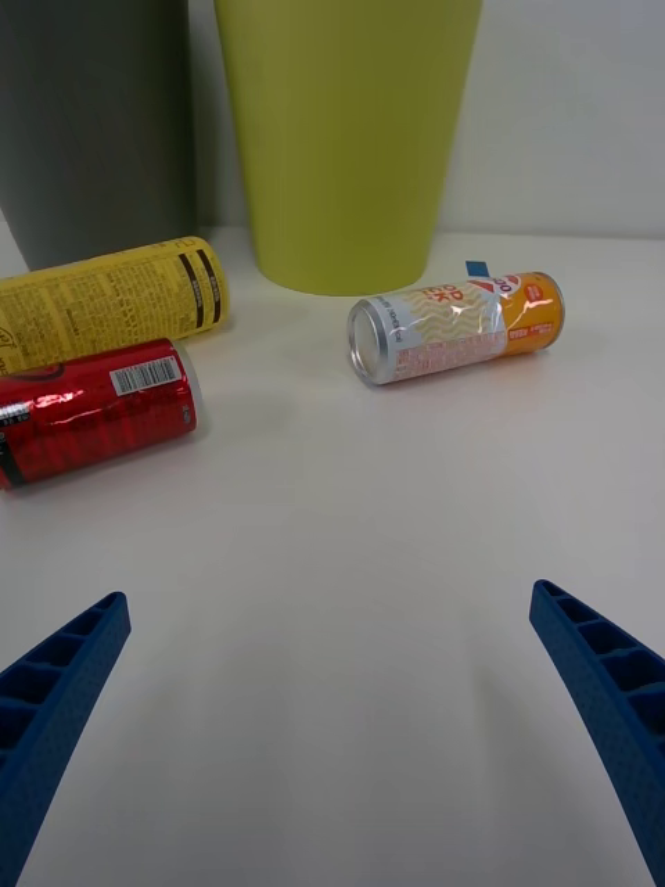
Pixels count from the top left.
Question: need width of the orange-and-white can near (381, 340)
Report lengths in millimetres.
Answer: around 50 millimetres

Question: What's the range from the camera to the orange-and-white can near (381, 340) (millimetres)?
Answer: around 312 millimetres

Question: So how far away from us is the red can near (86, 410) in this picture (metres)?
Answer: around 0.253 metres

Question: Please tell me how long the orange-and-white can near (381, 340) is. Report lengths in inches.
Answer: around 5.5 inches

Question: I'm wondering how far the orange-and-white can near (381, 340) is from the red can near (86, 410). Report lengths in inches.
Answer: around 6.3 inches

